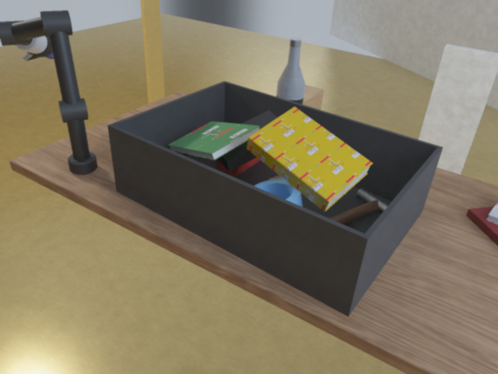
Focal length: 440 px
How far does the camera sit from the surface at (217,134)?

It's roughly 3.3 ft from the lens.

please estimate depth for the book at (214,139)

Somewhere near 3.2 ft.

From the camera, how far is the surface at (366,114)?

Somewhere near 12.3 ft.

Tell me how far into the scene the surface at (40,71) sits, measured from the camera.

It's 13.9 ft away.

quick q: the surface at (117,43) under 30 ft from the cam? (yes/no)

Yes

Camera-to-surface at (271,90) range?

The camera is 13.5 ft from the surface at (271,90).

